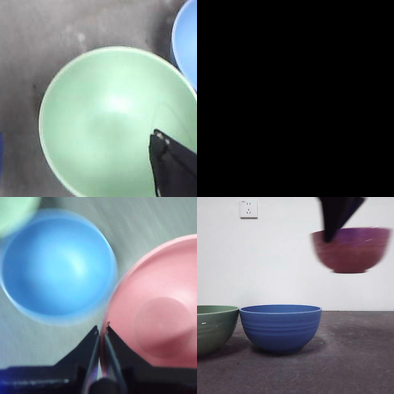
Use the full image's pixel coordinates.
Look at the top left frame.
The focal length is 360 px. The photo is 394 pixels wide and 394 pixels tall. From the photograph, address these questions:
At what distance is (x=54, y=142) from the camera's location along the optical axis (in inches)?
13.40

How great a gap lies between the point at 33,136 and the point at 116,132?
9.2cm

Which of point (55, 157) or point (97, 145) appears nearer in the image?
point (55, 157)

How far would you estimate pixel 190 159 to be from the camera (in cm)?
10.9

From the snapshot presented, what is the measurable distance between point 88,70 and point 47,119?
0.07m

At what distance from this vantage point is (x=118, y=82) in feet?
1.28

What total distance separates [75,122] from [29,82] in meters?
0.08

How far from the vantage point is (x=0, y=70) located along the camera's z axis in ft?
1.40

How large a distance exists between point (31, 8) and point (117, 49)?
0.539ft

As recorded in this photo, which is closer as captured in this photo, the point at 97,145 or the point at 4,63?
the point at 97,145

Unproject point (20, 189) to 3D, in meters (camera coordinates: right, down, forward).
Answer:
(-0.082, 0.095, 0.380)

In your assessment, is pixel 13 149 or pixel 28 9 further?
pixel 28 9

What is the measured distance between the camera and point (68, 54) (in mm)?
438

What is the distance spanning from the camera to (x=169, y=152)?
115mm

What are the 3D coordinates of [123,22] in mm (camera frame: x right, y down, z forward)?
(32, -98, 459)

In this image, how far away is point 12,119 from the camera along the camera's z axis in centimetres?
40.5

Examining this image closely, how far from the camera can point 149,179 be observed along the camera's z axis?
355 mm
